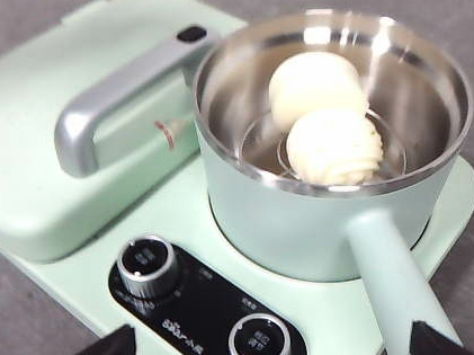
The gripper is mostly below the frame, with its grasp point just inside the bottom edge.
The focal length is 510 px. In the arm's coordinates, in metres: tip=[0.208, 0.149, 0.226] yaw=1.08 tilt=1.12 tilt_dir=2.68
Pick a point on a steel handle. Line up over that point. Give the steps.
Steel handle: at (122, 101)
Going straight down, the gripper lands: below the image
Error right in the image ≈ -0.096 m
Error up in the image ≈ 0.198 m
Image right, in the arm's axes = (cos(yaw), sin(yaw)) = (cos(1.08), sin(1.08)) = (0.471, 0.882)
Image up, in the arm's axes = (-sin(yaw), cos(yaw)) = (-0.882, 0.471)
Move = error right × image right + error up × image up = -0.096 × (0.471, 0.882) + 0.198 × (-0.882, 0.471) = (-0.220, 0.009) m
Target = tip + move = (0.208, 0.149) + (-0.220, 0.009) = (-0.012, 0.158) m
Distance to move = √((-0.220)² + 0.009²) = 0.220 m
Already lined up (within 0.02 m)? 0.220 ≥ 0.02, so no
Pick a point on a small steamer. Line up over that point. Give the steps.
Small steamer: at (324, 214)
Going straight down, the gripper lands: below the image
Error right in the image ≈ 0.021 m
Error up in the image ≈ 0.113 m
Image right, in the arm's axes = (cos(yaw), sin(yaw)) = (cos(1.08), sin(1.08)) = (0.471, 0.882)
Image up, in the arm's axes = (-sin(yaw), cos(yaw)) = (-0.882, 0.471)
Move = error right × image right + error up × image up = 0.021 × (0.471, 0.882) + 0.113 × (-0.882, 0.471) = (-0.090, 0.072) m
Target = tip + move = (0.208, 0.149) + (-0.090, 0.072) = (0.118, 0.221) m
Distance to move = √((-0.090)² + 0.072²) = 0.115 m
Already lined up (within 0.02 m)? 0.115 ≥ 0.02, so no
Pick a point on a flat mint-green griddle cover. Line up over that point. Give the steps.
Flat mint-green griddle cover: at (16, 152)
Going straight down, the gripper lands: below the image
Error right in the image ≈ -0.170 m
Error up in the image ≈ 0.189 m
Image right, in the arm's axes = (cos(yaw), sin(yaw)) = (cos(1.08), sin(1.08)) = (0.471, 0.882)
Image up, in the arm's axes = (-sin(yaw), cos(yaw)) = (-0.882, 0.471)
Move = error right × image right + error up × image up = -0.170 × (0.471, 0.882) + 0.189 × (-0.882, 0.471) = (-0.247, -0.061) m
Target = tip + move = (0.208, 0.149) + (-0.247, -0.061) = (-0.039, 0.088) m
Distance to move = √((-0.247)² + (-0.061)²) = 0.254 m
Already lined up (within 0.02 m)? 0.254 ≥ 0.02, so no
